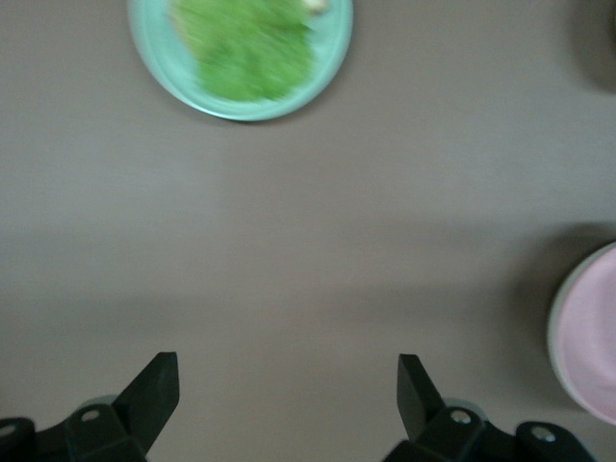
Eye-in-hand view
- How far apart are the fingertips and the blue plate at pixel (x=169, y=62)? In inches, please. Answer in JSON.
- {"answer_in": 12.2}
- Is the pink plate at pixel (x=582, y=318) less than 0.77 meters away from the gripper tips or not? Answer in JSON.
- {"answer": true}
